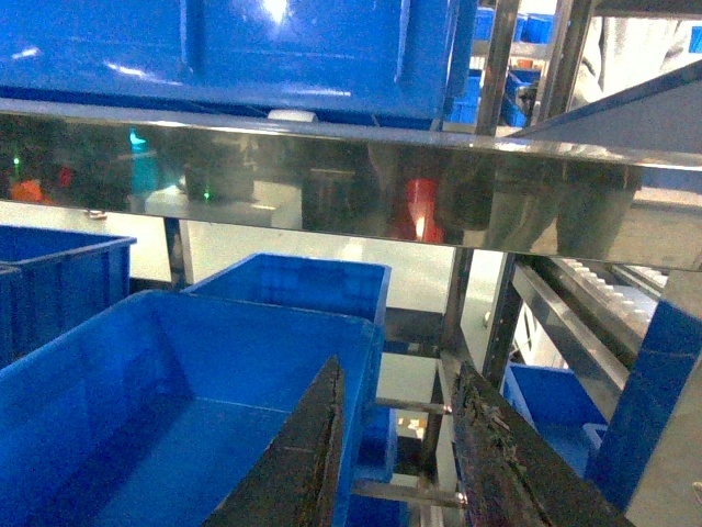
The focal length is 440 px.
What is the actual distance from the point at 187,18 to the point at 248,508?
8.36 inches

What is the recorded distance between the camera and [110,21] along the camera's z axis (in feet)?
0.686

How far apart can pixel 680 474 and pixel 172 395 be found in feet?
1.984

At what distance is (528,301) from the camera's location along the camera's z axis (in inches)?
31.10

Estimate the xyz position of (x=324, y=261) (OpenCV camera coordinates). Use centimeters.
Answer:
(-7.7, -2.9, 102.6)

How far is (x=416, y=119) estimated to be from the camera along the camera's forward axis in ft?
0.679

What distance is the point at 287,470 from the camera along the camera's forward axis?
0.067 meters

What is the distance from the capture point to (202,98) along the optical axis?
214 millimetres

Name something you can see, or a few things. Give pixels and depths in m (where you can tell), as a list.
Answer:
- horizontal rail (352, 165)
- dark blue crate (165, 385): 0.636 m

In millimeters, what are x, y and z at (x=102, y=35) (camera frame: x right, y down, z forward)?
(-123, -116, 211)

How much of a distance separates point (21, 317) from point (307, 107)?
2.584 feet

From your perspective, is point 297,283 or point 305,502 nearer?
point 305,502

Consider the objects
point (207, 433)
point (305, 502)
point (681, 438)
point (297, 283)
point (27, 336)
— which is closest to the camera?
point (305, 502)

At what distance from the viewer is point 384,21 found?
0.194 meters

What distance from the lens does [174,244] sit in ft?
3.334

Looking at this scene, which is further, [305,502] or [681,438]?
[681,438]

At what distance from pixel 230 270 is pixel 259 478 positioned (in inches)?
32.85

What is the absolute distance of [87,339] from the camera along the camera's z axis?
489 mm
